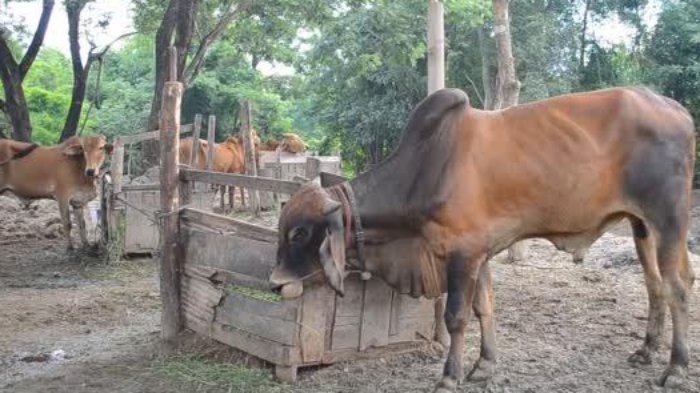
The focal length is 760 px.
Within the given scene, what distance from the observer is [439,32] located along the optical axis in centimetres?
551

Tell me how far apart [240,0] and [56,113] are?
925 cm

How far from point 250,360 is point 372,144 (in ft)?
51.8

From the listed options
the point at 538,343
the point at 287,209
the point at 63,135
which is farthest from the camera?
the point at 63,135

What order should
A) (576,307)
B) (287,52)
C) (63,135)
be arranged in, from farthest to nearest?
(287,52) → (63,135) → (576,307)

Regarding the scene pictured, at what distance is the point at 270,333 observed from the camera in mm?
4446

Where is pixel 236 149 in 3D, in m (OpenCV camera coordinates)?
(-2.01, -0.83, 13.48)

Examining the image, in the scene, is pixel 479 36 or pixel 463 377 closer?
pixel 463 377

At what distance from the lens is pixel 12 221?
35.6ft

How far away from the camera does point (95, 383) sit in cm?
451

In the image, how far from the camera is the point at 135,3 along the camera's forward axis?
46.9ft

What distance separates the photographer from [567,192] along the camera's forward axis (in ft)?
13.9

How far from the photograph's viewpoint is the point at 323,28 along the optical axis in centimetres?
1464

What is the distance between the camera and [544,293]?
6599mm

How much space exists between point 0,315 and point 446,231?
13.6 ft

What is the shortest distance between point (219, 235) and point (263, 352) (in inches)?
32.7

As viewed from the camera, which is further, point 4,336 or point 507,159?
point 4,336

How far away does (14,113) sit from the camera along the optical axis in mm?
13914

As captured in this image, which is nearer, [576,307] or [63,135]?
[576,307]

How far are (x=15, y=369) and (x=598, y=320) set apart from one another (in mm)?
4088

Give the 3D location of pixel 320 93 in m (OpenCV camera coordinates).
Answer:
(-0.83, -2.89, 21.50)

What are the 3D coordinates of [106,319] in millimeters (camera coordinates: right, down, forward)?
(-1990, 1001, 6189)

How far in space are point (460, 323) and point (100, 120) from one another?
17910 millimetres
